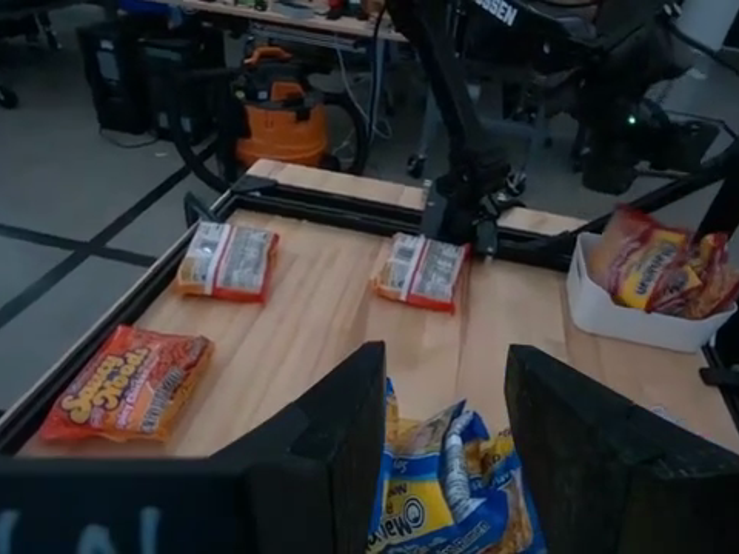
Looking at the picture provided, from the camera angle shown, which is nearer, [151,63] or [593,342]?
[593,342]

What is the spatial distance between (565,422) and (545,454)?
1.1 centimetres

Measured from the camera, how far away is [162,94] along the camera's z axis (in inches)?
109.55

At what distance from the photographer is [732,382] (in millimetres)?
596

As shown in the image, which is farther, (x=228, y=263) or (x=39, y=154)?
(x=39, y=154)

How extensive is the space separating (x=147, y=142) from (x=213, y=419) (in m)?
2.836

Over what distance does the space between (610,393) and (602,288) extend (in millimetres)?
605

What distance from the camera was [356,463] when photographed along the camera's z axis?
7.1cm

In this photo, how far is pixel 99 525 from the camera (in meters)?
0.036

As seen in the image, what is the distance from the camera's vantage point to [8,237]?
2136mm

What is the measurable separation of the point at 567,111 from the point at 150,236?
80.32 inches

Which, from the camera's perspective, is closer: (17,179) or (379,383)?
(379,383)

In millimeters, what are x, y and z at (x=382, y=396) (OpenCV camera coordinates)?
(3, 23, 95)

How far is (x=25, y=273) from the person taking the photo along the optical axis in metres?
1.974

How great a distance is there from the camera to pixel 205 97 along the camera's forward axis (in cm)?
262.5

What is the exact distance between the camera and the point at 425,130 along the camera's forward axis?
316.3 centimetres

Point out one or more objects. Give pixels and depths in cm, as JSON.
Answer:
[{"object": "blue packet", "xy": [442, 493], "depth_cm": 34.1}]

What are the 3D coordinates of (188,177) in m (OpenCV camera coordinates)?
(-0.936, -0.517, 2.679)
